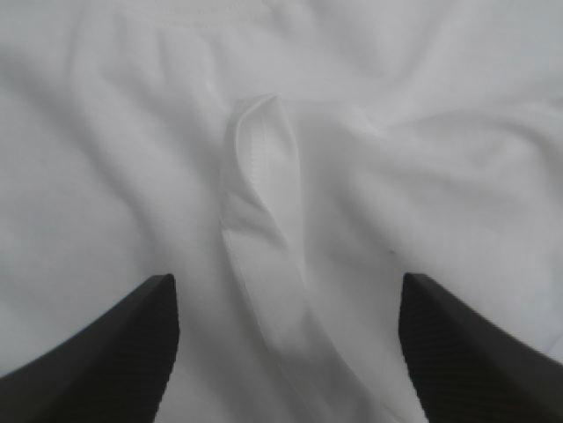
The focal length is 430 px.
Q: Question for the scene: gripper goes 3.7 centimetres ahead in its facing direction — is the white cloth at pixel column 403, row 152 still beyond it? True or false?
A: true
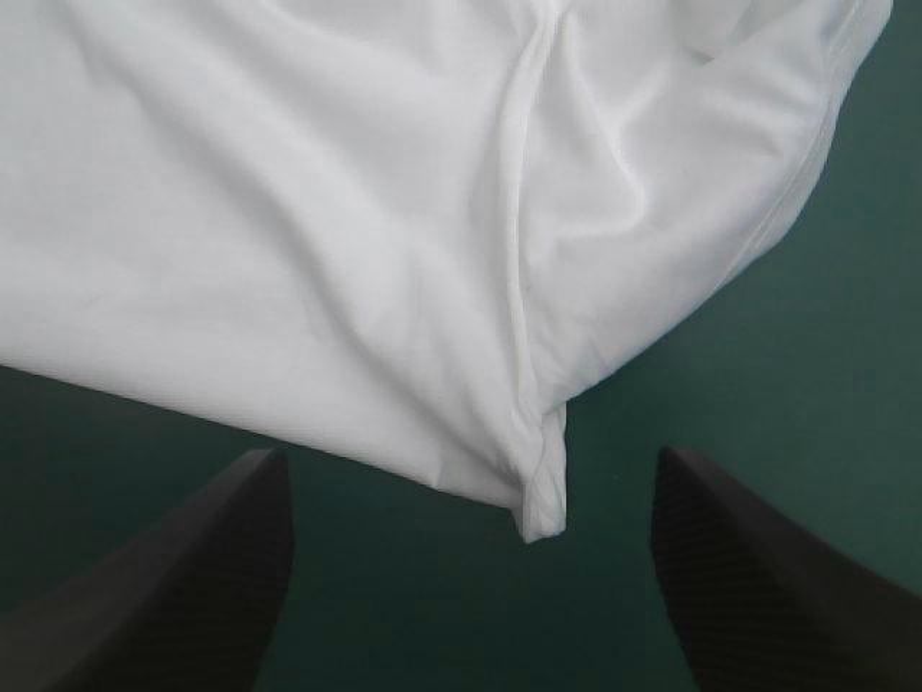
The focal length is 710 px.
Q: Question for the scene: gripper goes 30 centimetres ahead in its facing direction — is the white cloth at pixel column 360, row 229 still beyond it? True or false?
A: false
